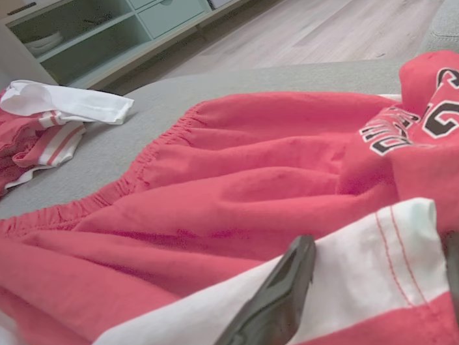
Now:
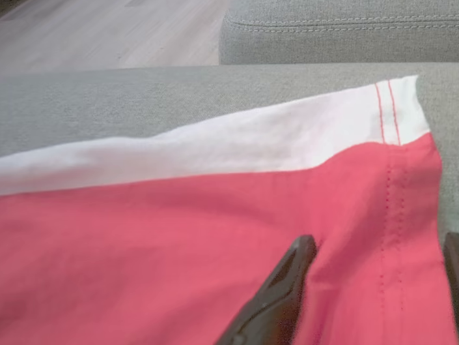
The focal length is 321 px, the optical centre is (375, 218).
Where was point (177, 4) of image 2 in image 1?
[335, 44]
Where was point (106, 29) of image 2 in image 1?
[279, 63]
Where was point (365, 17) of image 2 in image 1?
out of view
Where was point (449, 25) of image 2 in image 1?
out of view
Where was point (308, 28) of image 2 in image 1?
out of view
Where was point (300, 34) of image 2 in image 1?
out of view
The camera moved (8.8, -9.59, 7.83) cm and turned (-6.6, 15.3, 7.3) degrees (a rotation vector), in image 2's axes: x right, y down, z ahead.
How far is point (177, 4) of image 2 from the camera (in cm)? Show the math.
Match in image 1: (335, 44)
Lens distortion: too large to triangulate
Depth by eye ≈ 119.6 cm
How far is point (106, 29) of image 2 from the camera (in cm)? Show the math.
Match in image 1: (279, 63)
Lens distortion: too large to triangulate
Depth by eye ≈ 114.2 cm
